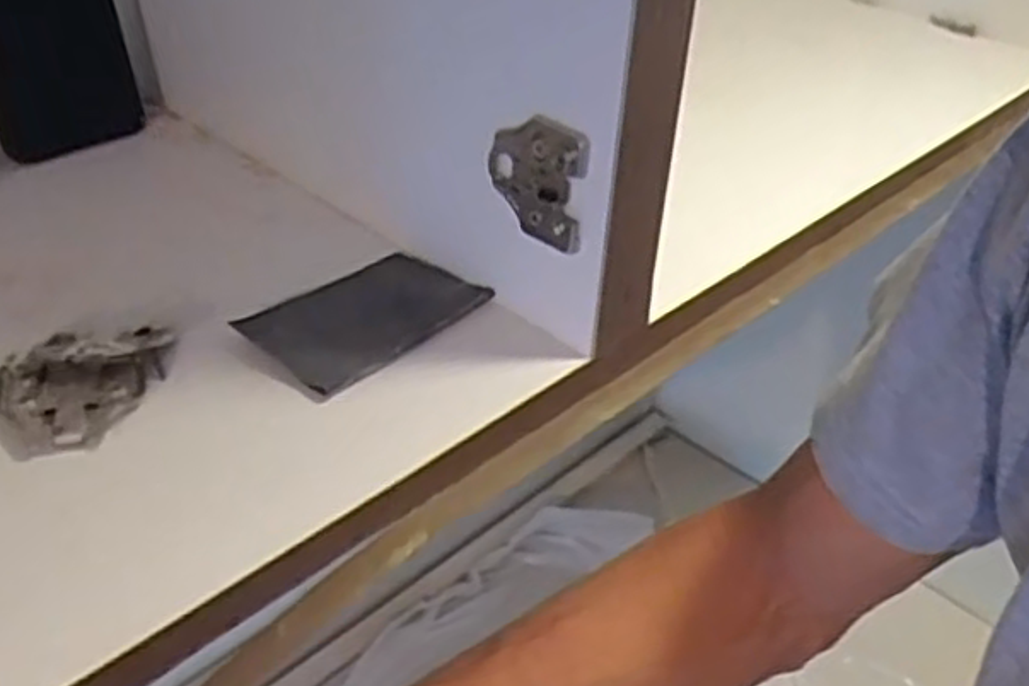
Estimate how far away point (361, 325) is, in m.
0.448
